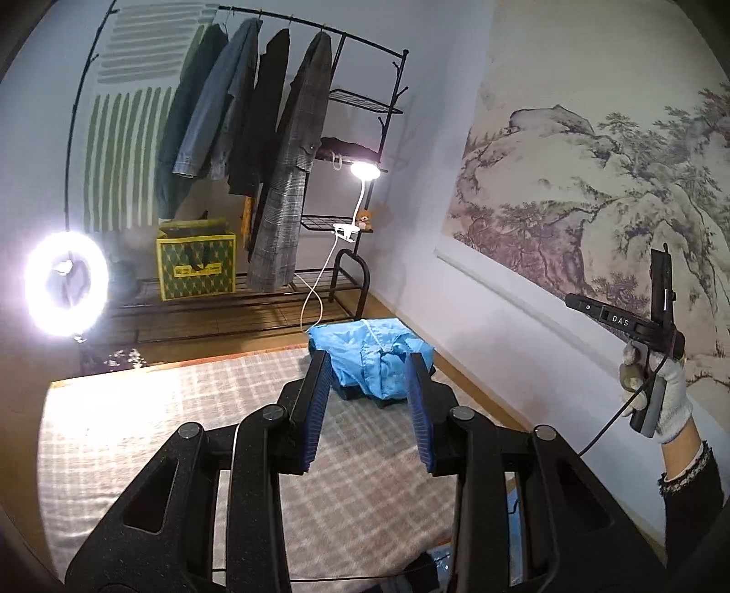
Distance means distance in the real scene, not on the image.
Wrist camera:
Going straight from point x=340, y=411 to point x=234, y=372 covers 29.2 centimeters.
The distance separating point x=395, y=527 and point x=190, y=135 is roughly 107.1 centimeters.
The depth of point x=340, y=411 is 64.2 centimeters.
